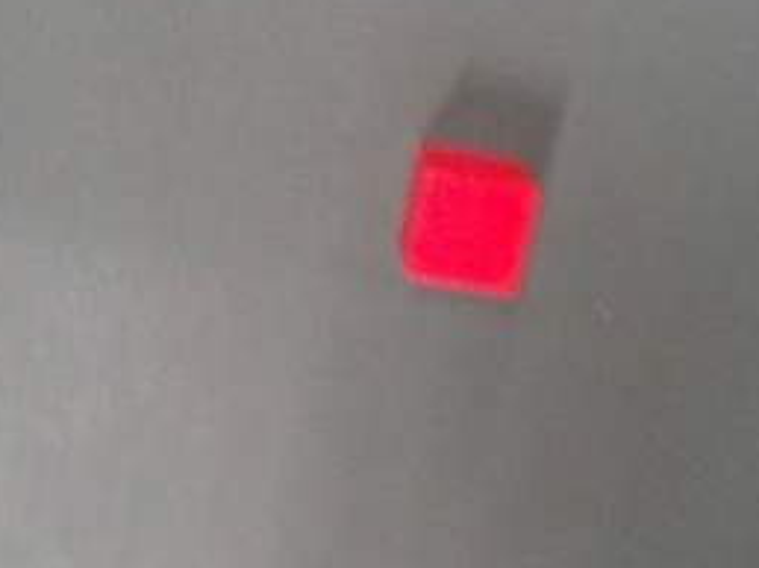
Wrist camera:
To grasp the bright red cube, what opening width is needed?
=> 3.9 cm.
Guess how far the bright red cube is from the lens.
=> 34.9 cm.
